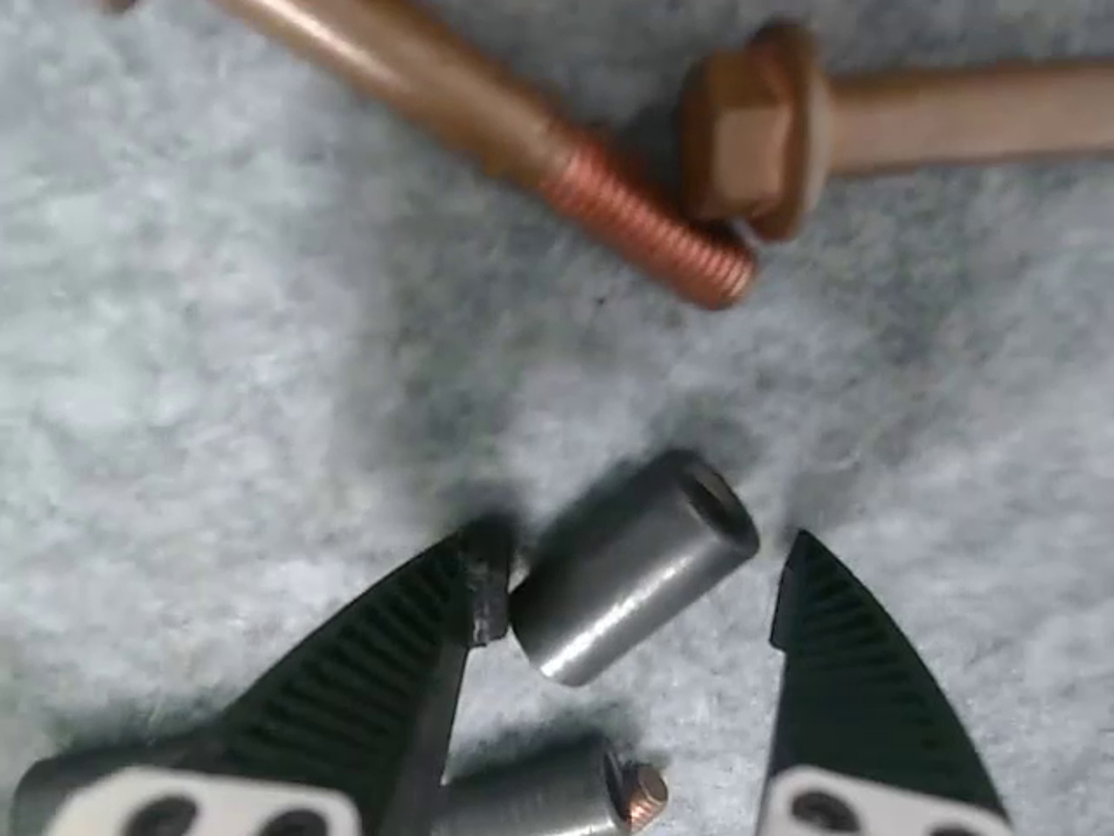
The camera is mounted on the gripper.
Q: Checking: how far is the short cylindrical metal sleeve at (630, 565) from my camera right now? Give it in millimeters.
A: 105 millimeters
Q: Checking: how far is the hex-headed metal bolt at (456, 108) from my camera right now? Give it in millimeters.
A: 76 millimeters
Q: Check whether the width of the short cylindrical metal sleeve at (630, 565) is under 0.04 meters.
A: yes
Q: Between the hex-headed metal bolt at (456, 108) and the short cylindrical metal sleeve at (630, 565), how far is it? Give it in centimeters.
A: 6.0 centimeters
